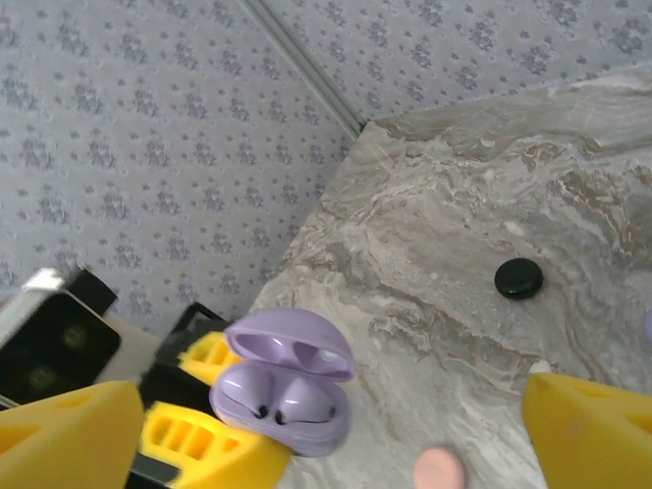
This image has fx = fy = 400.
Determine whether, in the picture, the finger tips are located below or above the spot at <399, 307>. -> Below
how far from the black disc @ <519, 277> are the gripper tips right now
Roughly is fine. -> Roughly 39 cm
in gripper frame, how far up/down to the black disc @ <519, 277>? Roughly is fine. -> 14 cm down
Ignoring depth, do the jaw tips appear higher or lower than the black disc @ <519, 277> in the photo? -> Lower
